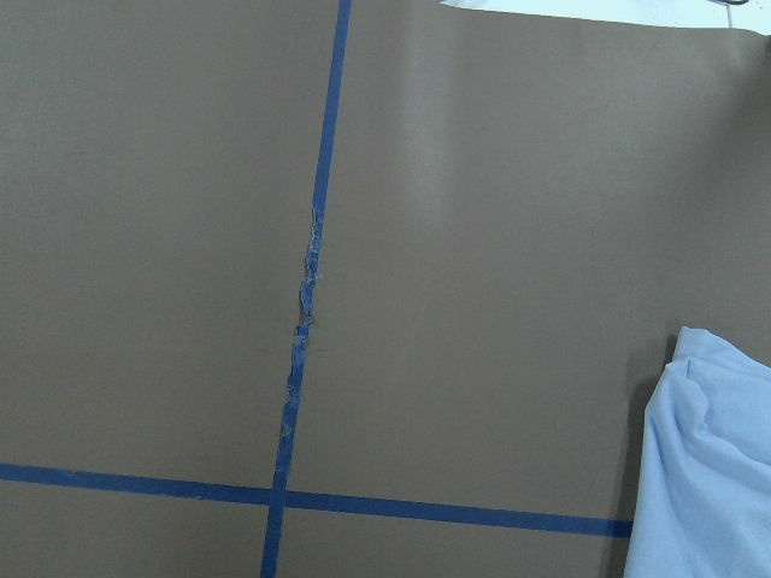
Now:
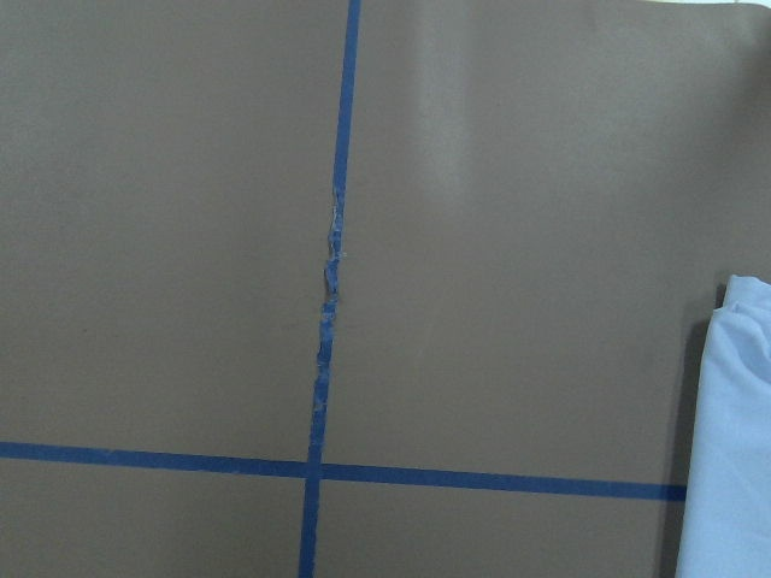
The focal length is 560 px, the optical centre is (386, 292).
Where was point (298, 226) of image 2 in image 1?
[273, 246]
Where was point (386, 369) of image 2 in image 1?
[357, 394]
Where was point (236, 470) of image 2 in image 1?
[200, 495]
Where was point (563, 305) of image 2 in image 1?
[540, 333]
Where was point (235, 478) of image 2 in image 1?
[198, 504]
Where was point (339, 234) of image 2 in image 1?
[316, 255]
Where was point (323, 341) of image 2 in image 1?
[295, 364]
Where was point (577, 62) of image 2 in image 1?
[564, 85]
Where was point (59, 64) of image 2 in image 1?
[41, 76]
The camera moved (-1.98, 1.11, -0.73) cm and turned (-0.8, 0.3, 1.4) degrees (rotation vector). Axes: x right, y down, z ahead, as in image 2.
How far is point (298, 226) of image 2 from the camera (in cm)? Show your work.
Match in image 1: (273, 246)
Lens distortion: small
Corrected for the turn = (273, 246) rotated by (0.8, -0.3, -1.4) degrees = (269, 241)
Parallax in x = 269 - 298 = -29 px
Pixels from centre = 269 - 386 = -117 px
Depth = (focal length × move right - pixels from centre × move ahead) / parallax = (560 × (-1.98) - (-117) × (-0.73)) / (-29) = (-1108.8 - 85.41) / (-29) = -1194.21 / (-29) = 41.2 cm
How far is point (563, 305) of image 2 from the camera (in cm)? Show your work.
Match in image 1: (540, 333)
Lens distortion: small
Corrected for the turn = (540, 333) rotated by (0.8, -0.3, -1.4) degrees = (538, 321)
Parallax in x = 538 - 563 = -25 px
Pixels from centre = 538 - 386 = 152 px
Depth = (focal length × move right - pixels from centre × move ahead) / parallax = (560 × (-1.98) - 152 × (-0.73)) / (-25) = (-1108.8 - (-110.96)) / (-25) = -997.84 / (-25) = 39.9 cm
